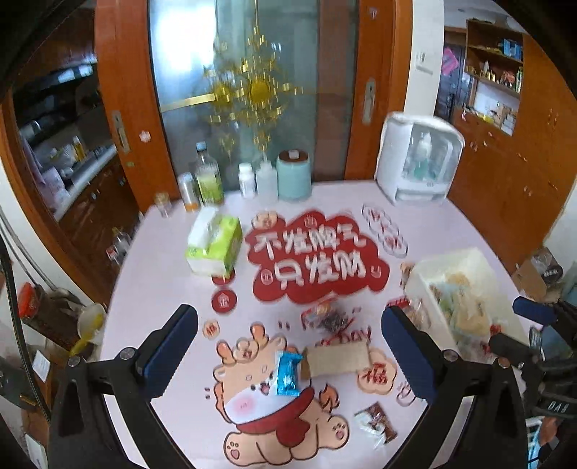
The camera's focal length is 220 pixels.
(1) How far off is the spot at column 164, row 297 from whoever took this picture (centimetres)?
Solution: 43.2
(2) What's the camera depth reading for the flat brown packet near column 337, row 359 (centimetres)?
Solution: 33.8
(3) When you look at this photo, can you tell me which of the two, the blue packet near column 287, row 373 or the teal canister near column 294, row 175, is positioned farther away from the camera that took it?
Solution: teal canister
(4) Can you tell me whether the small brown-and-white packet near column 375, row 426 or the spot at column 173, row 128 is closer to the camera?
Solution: small brown-and-white packet near column 375, row 426
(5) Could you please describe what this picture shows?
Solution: A black gripper is held over a table with a festive red and white cloth, where several small packets, a tissue box, bottles, canisters and a white bin of packets are set out.
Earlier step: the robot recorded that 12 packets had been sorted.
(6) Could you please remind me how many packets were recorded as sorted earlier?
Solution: 12 packets
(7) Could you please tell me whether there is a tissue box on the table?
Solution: Yes, there is a tissue box on the table.
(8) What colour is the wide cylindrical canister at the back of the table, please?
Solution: Teal with a dark lid
